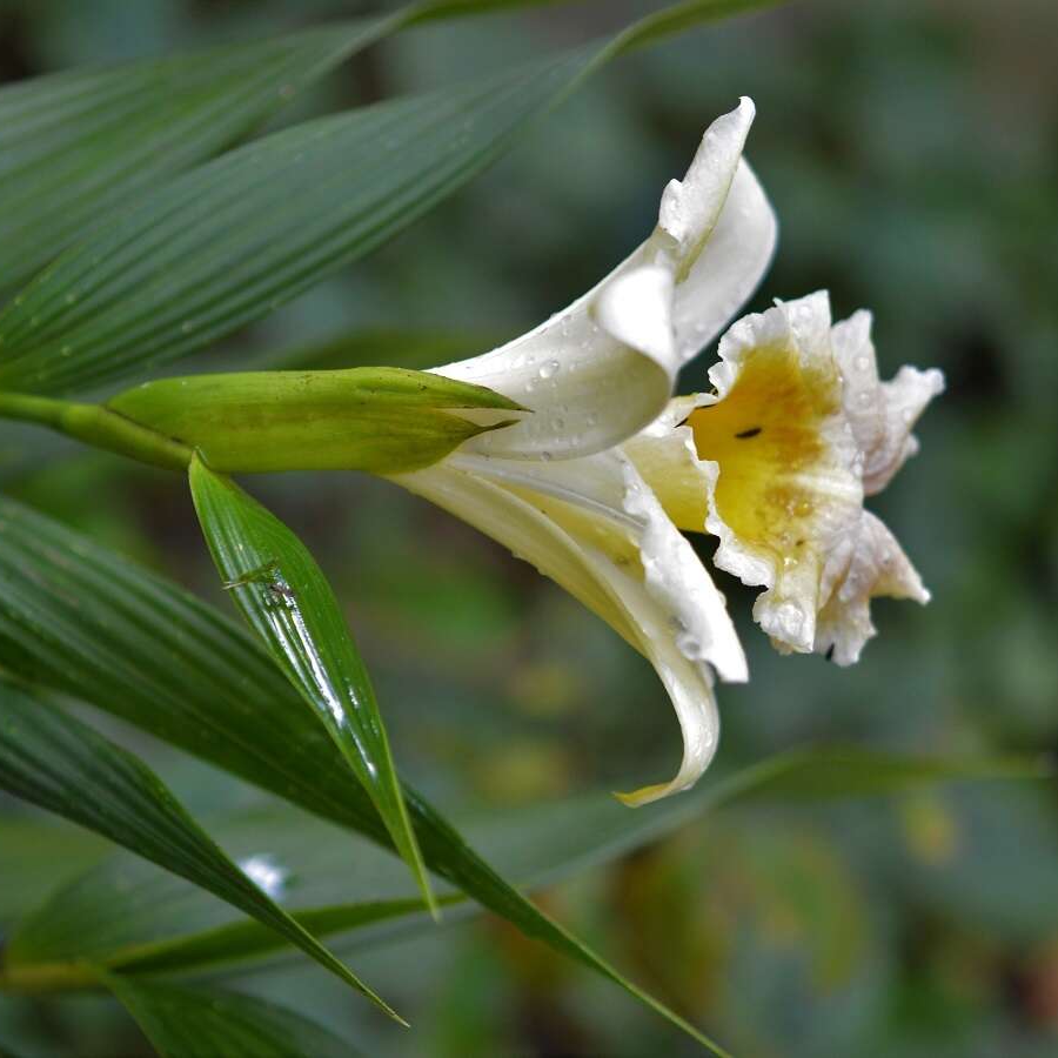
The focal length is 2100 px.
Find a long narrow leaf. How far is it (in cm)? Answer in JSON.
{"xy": [370, 876], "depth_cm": 34.2}
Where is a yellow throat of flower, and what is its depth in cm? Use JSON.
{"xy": [774, 454], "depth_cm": 27.3}
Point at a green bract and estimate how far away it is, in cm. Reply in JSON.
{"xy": [315, 416], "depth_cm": 26.7}
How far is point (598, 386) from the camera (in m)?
0.250
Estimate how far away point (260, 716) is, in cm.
28.2
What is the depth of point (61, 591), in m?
0.285
